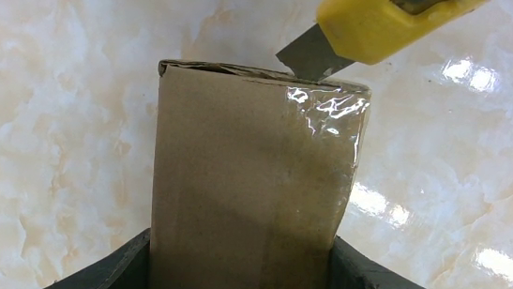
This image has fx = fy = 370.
L/R offset from the gripper to the box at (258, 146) (centimeters):
right by 0.6
the yellow utility knife lateral offset relative to the gripper (centimeters):
right by 2.9
